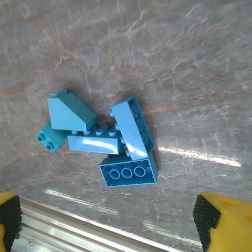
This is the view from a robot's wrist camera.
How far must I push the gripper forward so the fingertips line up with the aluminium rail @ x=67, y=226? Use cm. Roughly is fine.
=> 17 centimetres
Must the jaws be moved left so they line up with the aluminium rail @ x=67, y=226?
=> yes
